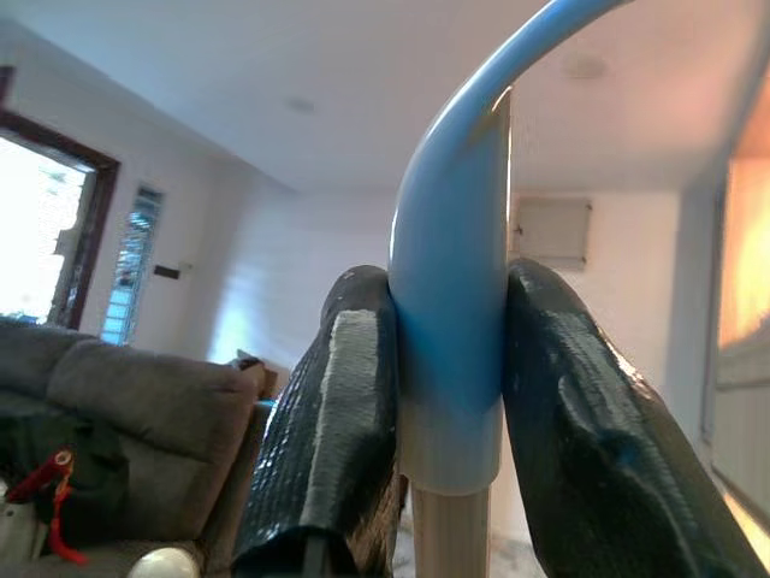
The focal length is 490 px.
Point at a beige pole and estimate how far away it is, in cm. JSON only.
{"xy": [449, 530], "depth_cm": 10.3}
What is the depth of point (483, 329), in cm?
8.2
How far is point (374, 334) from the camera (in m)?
0.068
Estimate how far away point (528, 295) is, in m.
0.074
